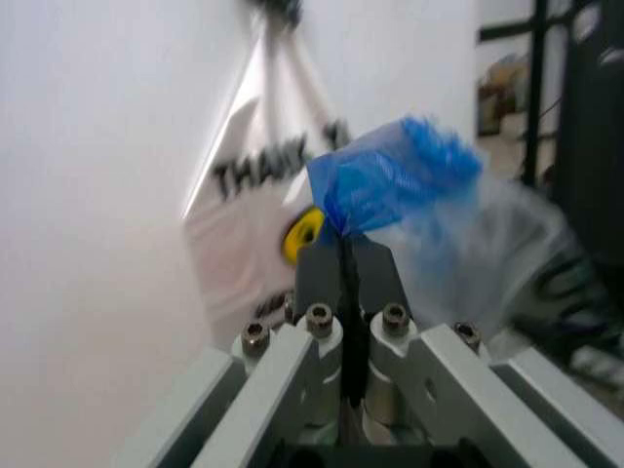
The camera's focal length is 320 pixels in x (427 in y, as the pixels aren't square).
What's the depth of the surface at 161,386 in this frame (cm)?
37.8cm.
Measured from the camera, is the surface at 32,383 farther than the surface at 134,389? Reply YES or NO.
NO.
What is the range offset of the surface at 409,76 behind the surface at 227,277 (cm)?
16.6cm.
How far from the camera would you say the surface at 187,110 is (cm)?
35.7cm.
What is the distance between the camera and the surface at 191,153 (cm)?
36.5cm.
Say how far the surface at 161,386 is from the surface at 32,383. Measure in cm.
12.0cm.
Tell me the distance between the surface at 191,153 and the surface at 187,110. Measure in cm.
3.6cm.
